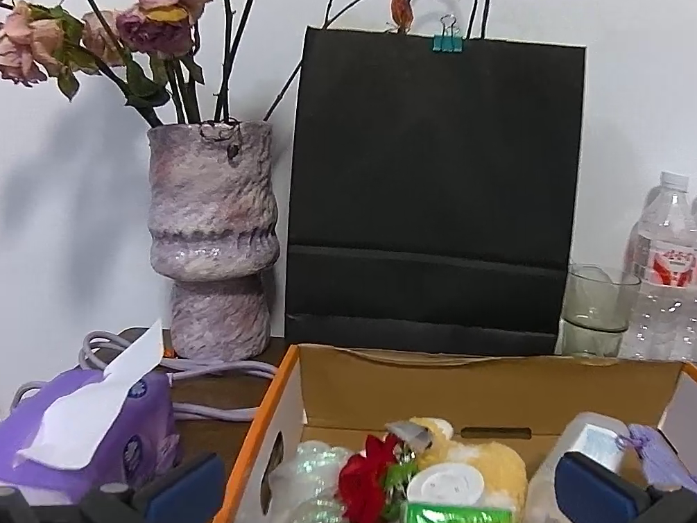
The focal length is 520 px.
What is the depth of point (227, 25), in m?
0.353
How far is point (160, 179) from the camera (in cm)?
42.7
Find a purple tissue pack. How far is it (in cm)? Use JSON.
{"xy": [138, 447], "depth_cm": 28.1}
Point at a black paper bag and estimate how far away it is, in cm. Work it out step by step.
Location: (435, 168)
Opposite edges: (291, 184), (573, 204)
Size in the image = √((573 − 291)² + (204 − 184)²) = 283 px
Actual size ≈ 24.2 cm
Distance from the camera = focal length × actual size ÷ size in the image = 520 × 24.2 ÷ 283 = 44.5 cm
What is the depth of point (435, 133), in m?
0.417
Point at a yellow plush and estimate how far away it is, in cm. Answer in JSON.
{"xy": [500, 465], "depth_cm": 27.4}
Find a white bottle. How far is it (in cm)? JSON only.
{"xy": [658, 334], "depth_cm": 52.2}
